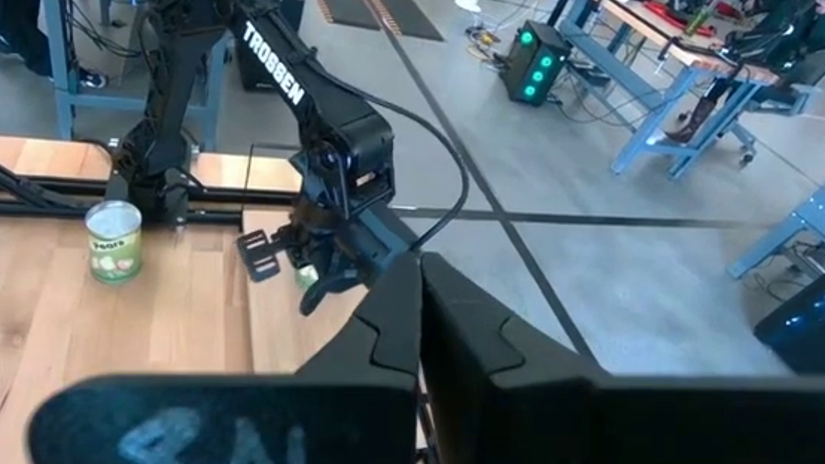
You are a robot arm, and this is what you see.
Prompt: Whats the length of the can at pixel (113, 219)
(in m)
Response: 0.117 m.

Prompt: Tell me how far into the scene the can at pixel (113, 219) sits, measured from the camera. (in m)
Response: 0.644 m.

